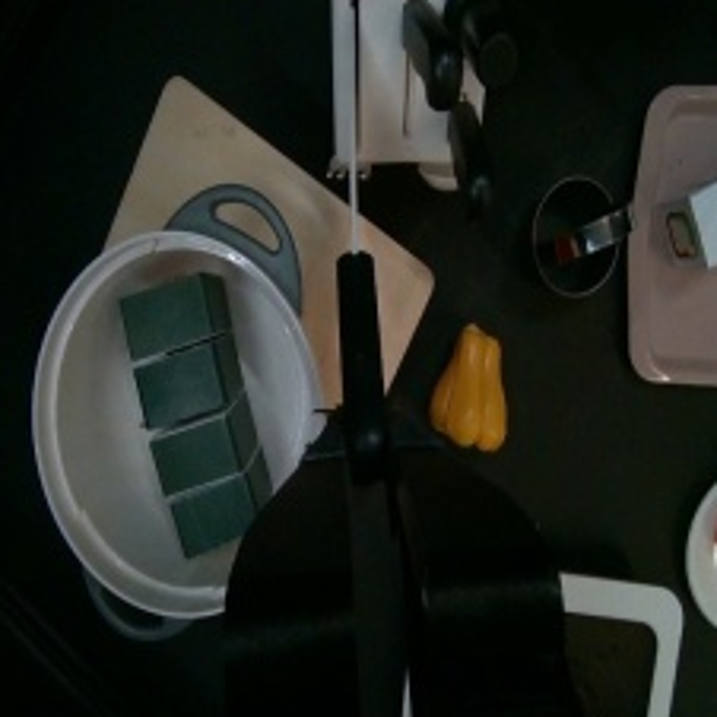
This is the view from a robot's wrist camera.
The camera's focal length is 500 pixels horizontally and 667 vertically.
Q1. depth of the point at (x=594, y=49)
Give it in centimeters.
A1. About 32.9 centimeters from the camera.

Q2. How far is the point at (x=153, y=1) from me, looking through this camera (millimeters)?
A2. About 335 millimeters.

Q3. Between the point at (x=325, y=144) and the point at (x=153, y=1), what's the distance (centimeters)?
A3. Straight line: 13.7 centimeters.

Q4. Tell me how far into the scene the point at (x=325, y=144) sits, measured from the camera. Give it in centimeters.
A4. Its depth is about 34.0 centimeters.

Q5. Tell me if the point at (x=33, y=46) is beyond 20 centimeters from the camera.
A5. yes

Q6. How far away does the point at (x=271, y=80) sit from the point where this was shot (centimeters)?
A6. The camera is 33.7 centimeters from the point at (x=271, y=80).

